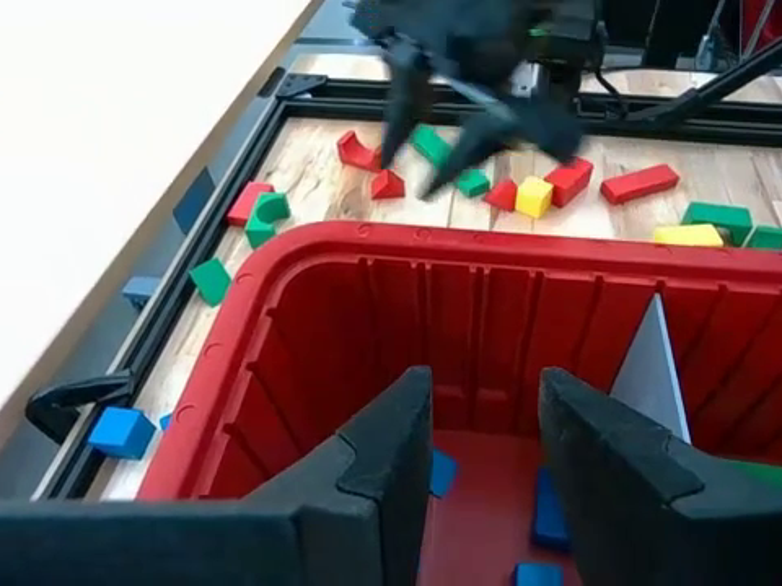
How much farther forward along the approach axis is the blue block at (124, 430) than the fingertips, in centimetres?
24.5 centimetres.

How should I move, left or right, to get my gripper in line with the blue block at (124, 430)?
Left.

